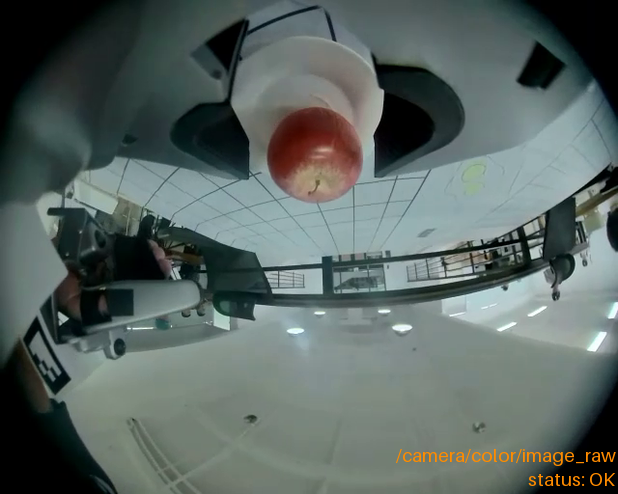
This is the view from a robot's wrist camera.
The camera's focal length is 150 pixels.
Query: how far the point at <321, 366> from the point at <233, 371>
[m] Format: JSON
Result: {"estimate_m": 2.413}
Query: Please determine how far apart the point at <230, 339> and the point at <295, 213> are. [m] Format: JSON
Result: {"estimate_m": 4.268}
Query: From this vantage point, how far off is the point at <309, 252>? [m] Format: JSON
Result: {"estimate_m": 0.642}
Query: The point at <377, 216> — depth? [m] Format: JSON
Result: {"estimate_m": 0.311}
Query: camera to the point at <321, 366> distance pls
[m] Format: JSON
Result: {"estimate_m": 3.534}
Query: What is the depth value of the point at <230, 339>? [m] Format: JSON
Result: {"estimate_m": 3.155}
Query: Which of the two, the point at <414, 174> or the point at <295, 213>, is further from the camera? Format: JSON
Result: {"estimate": "point at <295, 213>"}
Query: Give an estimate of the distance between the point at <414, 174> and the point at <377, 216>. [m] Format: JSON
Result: {"estimate_m": 0.141}
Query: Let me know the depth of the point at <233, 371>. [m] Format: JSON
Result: {"estimate_m": 2.784}
